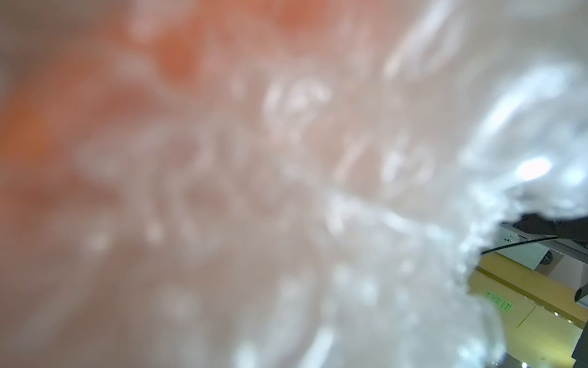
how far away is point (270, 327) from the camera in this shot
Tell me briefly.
Maybe 0.046m.
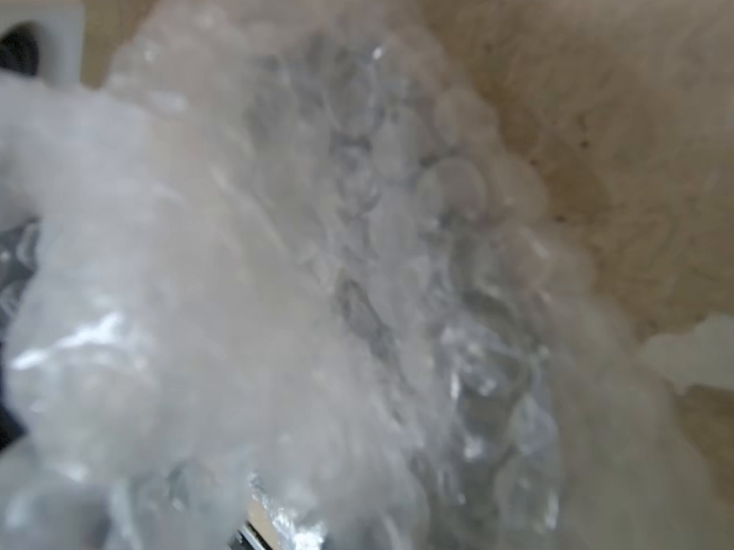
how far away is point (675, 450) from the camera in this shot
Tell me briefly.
Maybe 0.066m.
